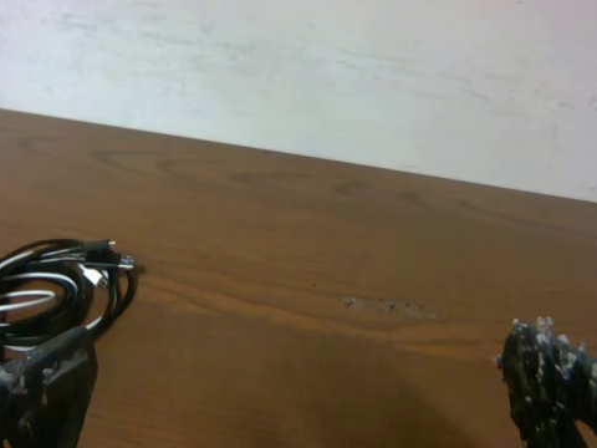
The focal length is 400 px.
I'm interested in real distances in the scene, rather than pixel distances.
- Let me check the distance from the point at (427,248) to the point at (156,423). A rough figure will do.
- 313 millimetres
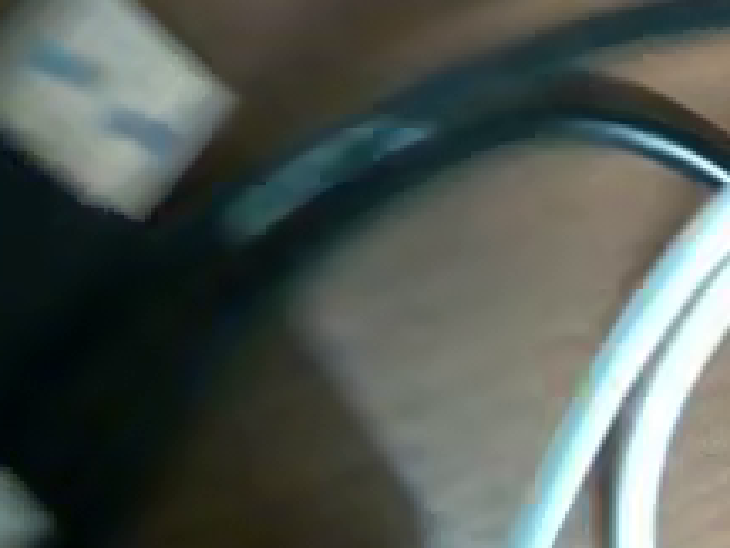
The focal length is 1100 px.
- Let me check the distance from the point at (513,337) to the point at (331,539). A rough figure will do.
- 25 millimetres
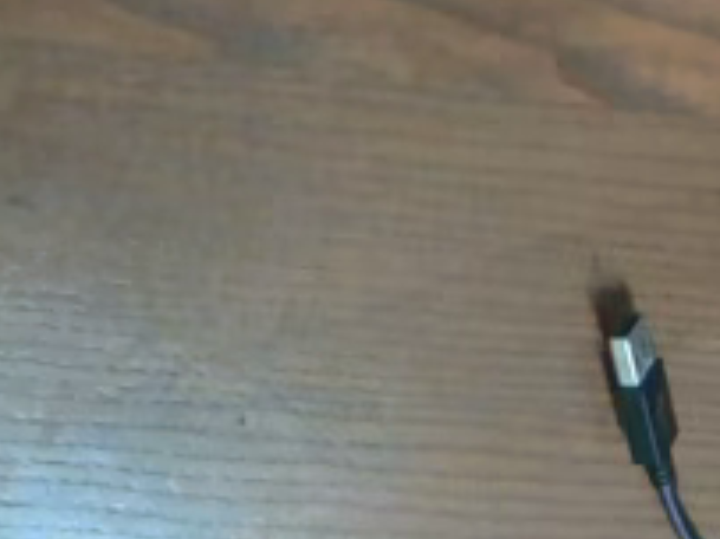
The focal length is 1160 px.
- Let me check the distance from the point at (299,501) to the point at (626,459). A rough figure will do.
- 80 millimetres
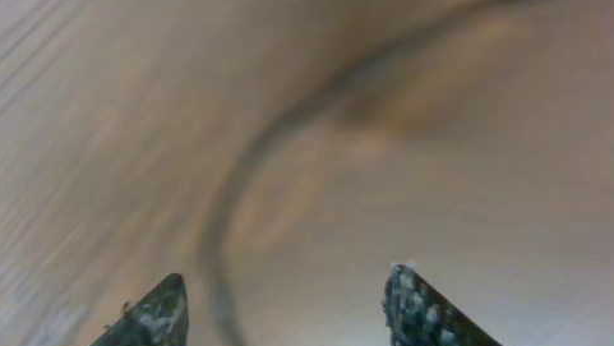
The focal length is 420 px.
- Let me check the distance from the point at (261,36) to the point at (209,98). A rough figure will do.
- 45 millimetres
